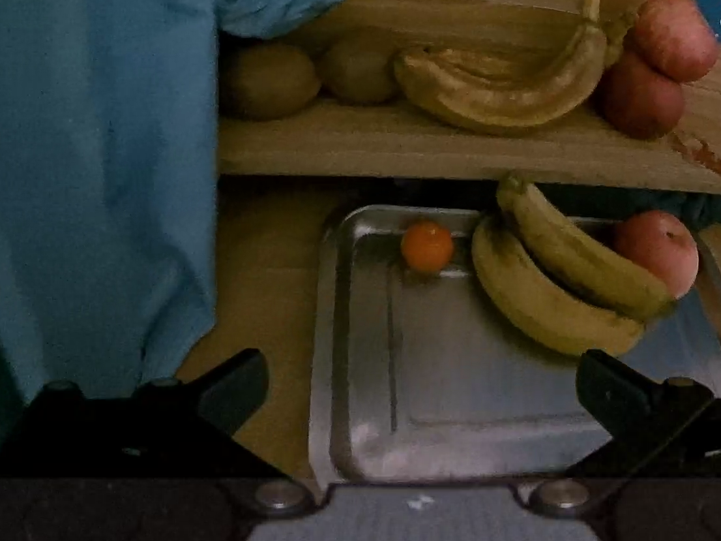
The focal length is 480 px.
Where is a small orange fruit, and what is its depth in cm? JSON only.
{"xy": [427, 247], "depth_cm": 29.5}
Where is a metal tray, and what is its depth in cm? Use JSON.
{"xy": [427, 386], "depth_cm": 26.0}
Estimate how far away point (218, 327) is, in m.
0.266
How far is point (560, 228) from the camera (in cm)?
29.1
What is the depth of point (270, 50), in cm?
27.4
